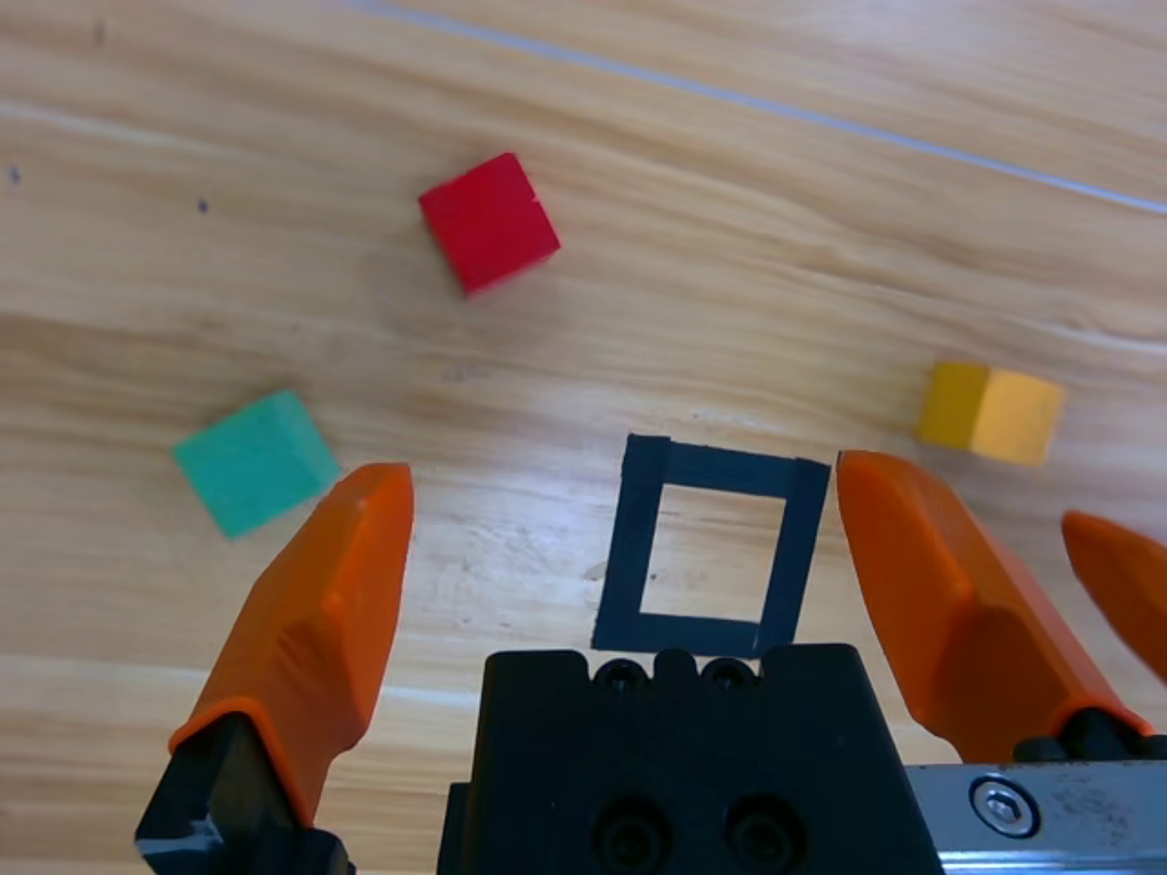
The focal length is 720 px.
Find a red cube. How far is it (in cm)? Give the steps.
Location: (487, 219)
Edge pixels: (464, 175), (514, 272)
Size in pixels = sqrt((514 - 464)**2 + (272 - 175)**2) = 109 px
True size ~ 3.9 cm
Distance from the camera = focal length * true size / size in pixels = 720 * 3.9 / 109 = 25.8 cm
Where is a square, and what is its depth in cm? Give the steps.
Location: (265, 460)
Edge pixels: (202, 496), (317, 430)
Size in pixels = sqrt((317 - 202)**2 + (496 - 430)**2) = 133 px
True size ~ 4.9 cm
Distance from the camera = focal length * true size / size in pixels = 720 * 4.9 / 133 = 26.5 cm
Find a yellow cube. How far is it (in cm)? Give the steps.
Location: (987, 411)
Edge pixels: (980, 455), (1001, 370)
Size in pixels = sqrt((1001 - 980)**2 + (455 - 370)**2) = 88 px
True size ~ 3.8 cm
Distance from the camera = focal length * true size / size in pixels = 720 * 3.8 / 88 = 31.1 cm
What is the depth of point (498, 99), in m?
0.298
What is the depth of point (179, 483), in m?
0.296
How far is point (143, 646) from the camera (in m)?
0.302
